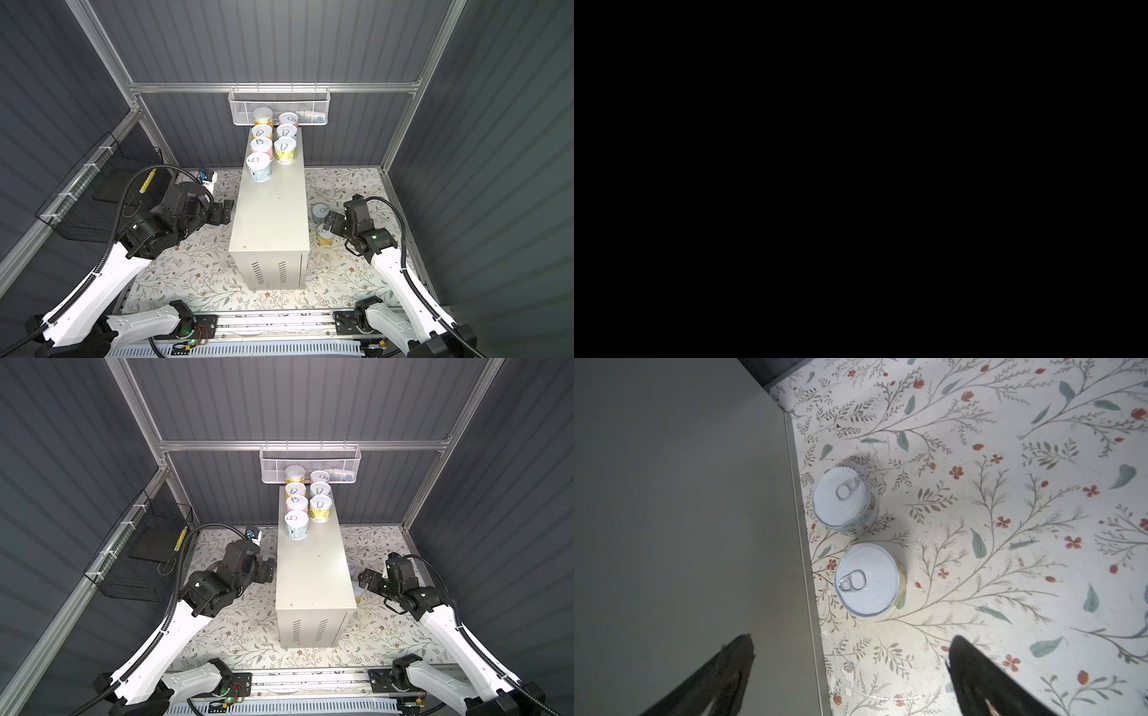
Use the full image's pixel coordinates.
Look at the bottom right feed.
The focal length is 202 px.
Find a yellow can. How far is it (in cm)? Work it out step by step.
Pixel: (867, 579)
Opposite edges: (844, 606), (890, 555)
Size in the image = sqrt((890 - 844)**2 + (606 - 555)**2) = 69 px
Physical size ~ 7.5 cm
Depth = focal length * physical size / size in the image = 202 * 7.5 / 69 = 22.0 cm
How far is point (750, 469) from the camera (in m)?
0.26
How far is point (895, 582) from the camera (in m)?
0.21
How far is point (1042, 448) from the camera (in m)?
0.23
